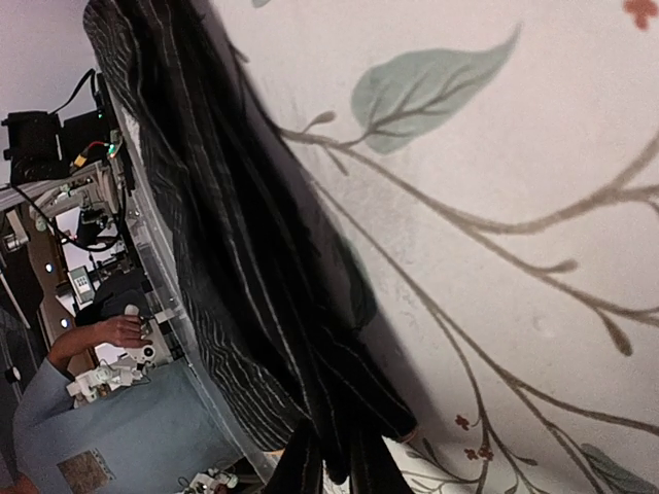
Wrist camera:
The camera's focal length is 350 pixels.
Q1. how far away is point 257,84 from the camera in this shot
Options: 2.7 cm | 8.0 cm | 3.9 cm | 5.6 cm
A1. 8.0 cm

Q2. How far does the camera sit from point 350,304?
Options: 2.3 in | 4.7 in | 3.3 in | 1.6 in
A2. 3.3 in

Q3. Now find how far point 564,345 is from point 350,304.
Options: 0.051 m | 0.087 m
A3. 0.051 m

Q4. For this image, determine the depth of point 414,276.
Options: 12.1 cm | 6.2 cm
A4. 6.2 cm

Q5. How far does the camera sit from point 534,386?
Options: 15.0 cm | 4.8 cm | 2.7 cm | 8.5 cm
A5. 4.8 cm

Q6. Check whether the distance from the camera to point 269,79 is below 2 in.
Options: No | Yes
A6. No

